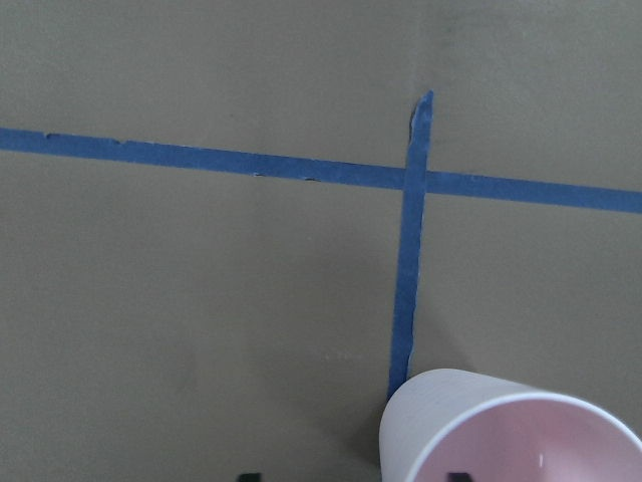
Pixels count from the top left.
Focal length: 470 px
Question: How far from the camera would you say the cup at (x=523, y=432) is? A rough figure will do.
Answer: Around 19 cm

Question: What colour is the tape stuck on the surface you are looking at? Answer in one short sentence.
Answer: The tape is blue.

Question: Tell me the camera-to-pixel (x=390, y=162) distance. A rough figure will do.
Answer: Around 21 cm

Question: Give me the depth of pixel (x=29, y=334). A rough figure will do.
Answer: Around 20 cm

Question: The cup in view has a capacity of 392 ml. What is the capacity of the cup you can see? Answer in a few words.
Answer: 392 ml

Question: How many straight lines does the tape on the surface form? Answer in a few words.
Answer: Two lines

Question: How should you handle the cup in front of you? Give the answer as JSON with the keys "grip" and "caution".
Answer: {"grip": "close gently around the sides or on the rim wall", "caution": "avoid squeezing hard, and keep it steady so it does not tip"}

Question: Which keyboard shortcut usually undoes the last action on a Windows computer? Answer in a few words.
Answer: Ctrl+Z

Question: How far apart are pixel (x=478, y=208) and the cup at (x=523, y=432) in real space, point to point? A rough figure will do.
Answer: Around 10 cm

